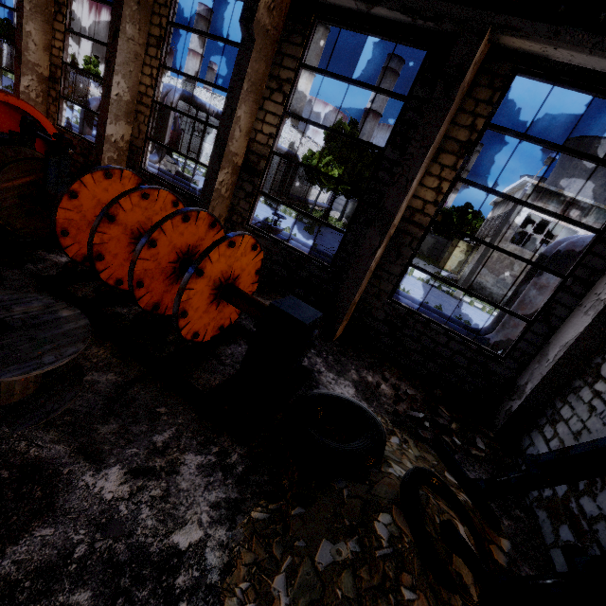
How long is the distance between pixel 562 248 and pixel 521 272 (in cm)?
1975

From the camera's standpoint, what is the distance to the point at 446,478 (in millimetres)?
4734

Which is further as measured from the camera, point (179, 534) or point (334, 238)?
point (334, 238)

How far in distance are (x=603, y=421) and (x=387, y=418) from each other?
10.3 feet

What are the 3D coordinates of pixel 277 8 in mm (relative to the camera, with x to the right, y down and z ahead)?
(-570, -6704, 6887)

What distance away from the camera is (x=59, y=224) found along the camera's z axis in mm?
4848

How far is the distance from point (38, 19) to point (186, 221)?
11968mm

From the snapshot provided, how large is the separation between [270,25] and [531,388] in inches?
380

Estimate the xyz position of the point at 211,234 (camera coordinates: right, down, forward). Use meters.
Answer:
(-1.60, -1.21, 5.32)

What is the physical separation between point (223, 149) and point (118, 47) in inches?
179

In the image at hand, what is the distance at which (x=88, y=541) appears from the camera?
2.48m

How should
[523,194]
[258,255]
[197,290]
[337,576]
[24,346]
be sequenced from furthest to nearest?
[523,194] > [258,255] > [197,290] > [24,346] > [337,576]

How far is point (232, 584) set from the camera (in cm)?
258

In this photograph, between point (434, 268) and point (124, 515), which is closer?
point (124, 515)

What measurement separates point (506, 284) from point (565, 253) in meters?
19.9

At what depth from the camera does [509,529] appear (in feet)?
14.3

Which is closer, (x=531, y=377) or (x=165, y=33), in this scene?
(x=531, y=377)

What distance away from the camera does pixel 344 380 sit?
248 inches

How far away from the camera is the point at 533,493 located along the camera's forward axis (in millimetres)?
5008

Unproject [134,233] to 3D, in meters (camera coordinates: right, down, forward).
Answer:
(-2.80, -1.16, 5.05)

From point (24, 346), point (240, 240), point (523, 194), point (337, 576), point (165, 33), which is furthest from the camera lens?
point (523, 194)

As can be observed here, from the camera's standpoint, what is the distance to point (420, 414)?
5816 mm

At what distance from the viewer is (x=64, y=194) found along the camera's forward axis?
15.4ft
